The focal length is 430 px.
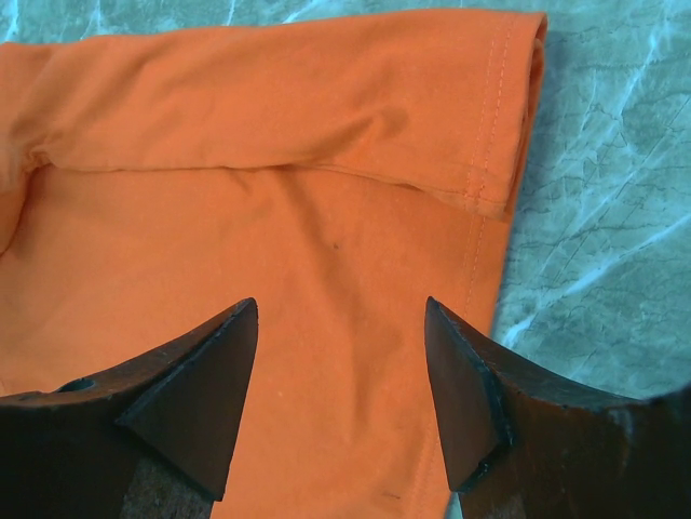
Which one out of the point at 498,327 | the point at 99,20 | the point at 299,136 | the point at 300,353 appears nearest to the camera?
the point at 498,327

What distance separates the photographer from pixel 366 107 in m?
0.208

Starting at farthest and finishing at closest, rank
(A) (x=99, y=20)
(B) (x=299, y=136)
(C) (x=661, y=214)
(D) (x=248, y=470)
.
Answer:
(A) (x=99, y=20)
(D) (x=248, y=470)
(B) (x=299, y=136)
(C) (x=661, y=214)

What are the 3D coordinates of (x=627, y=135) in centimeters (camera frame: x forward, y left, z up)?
(17.6, -11.5, 5.1)

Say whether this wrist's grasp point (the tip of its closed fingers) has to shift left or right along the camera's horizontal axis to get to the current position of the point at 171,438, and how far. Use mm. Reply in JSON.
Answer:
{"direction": "left", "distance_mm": 30}

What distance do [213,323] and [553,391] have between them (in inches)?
3.37

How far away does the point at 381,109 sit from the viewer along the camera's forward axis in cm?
20.5

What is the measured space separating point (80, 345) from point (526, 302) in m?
0.344

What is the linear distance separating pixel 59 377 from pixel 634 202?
1.427ft

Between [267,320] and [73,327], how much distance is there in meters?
0.201

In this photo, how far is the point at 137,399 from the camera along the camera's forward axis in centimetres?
6.9

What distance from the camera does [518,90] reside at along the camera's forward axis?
0.566 feet

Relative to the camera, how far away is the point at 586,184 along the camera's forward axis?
18.4cm

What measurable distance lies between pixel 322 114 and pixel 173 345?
0.506 feet

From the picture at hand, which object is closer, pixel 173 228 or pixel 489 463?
pixel 489 463

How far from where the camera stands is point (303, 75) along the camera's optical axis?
8.83 inches

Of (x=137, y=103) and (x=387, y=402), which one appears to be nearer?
(x=387, y=402)

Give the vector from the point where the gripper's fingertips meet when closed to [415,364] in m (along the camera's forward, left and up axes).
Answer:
(0.068, -0.037, -0.037)

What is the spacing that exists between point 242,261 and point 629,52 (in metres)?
0.222

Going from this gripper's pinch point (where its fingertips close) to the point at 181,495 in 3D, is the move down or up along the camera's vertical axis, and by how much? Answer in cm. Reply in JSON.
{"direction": "down", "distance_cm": 3.0}

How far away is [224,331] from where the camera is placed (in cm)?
11.2

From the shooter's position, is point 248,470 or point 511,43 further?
point 248,470

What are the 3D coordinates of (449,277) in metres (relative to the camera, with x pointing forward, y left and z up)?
(0.206, -0.046, -0.010)

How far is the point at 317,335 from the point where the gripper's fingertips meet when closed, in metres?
0.099

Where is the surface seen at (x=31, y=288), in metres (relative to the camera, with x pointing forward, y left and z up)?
(0.371, 0.285, -0.027)

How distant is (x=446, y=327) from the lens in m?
0.113

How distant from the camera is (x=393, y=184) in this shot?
0.216 m
